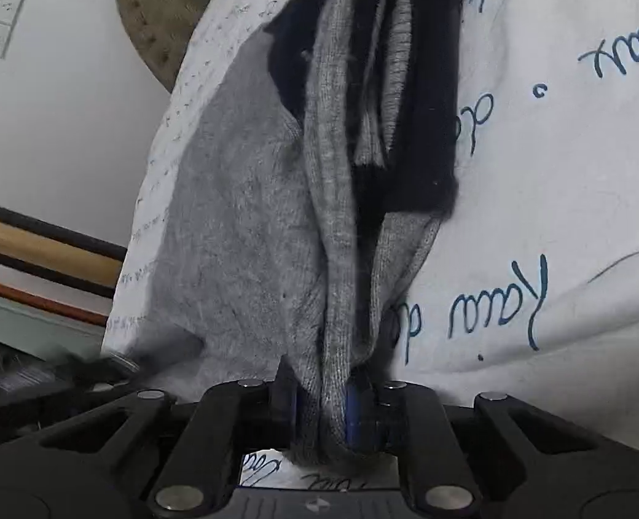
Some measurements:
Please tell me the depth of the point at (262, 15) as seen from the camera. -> The camera is 44.3 centimetres from the point at (262, 15).
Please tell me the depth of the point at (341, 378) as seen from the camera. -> The camera is 11.7 centimetres from the point at (341, 378).
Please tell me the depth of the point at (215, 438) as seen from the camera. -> The camera is 7.3 centimetres from the point at (215, 438).
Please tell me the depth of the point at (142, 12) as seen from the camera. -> The camera is 85.5 centimetres from the point at (142, 12).
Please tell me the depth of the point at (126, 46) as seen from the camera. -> The camera is 91.0 centimetres from the point at (126, 46).
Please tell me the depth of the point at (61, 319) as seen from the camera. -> The camera is 120.8 centimetres from the point at (61, 319).
